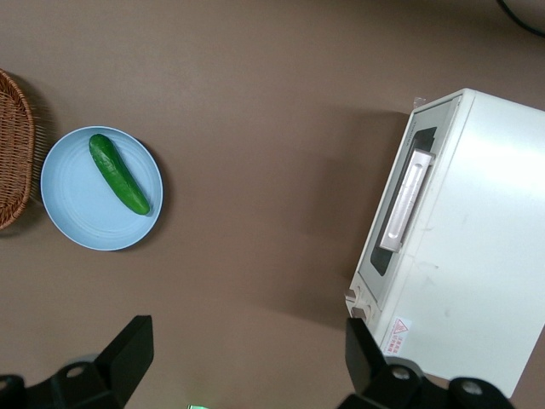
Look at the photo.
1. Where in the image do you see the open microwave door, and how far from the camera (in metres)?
I can't spot any open microwave door.
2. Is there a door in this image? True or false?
True.
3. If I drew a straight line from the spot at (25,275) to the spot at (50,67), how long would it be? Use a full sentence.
The distance from the spot at (25,275) to the spot at (50,67) is 0.40 m.
